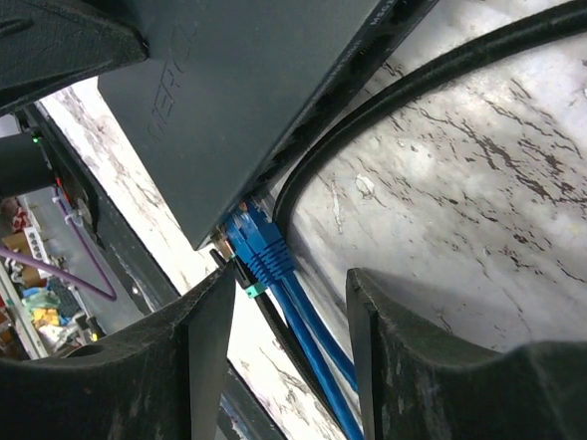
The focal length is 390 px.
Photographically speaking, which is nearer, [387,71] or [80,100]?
[387,71]

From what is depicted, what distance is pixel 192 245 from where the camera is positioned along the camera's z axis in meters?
0.19

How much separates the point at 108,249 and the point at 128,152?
19.5 centimetres

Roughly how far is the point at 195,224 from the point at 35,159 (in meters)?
0.34

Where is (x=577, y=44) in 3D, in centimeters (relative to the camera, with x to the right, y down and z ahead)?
(5.6, -3.5, 7.5)

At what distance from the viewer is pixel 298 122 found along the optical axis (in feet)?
0.35

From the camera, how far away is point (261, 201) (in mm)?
173

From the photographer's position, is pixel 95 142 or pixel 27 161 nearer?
pixel 95 142

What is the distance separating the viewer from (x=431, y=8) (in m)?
0.09

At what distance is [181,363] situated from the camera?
86mm

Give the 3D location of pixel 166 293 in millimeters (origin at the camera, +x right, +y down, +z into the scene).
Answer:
(-112, 65, 348)

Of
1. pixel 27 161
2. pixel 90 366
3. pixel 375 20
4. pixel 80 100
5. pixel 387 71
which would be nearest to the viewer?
pixel 90 366

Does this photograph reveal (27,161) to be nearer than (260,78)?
No

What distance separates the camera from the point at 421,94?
10.0 cm

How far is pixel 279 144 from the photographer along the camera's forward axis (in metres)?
0.12

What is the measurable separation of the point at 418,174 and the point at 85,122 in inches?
12.10

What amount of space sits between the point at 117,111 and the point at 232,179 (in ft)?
0.31

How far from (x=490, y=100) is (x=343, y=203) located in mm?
61

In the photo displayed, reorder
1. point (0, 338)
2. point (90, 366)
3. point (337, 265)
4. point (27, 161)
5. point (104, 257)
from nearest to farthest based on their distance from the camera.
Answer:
point (90, 366)
point (337, 265)
point (27, 161)
point (104, 257)
point (0, 338)

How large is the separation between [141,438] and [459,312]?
9.5 centimetres

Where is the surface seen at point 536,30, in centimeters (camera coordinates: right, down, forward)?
(4.9, -3.8, 7.6)

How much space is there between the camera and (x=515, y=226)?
97 mm

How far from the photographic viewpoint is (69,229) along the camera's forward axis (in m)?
0.57
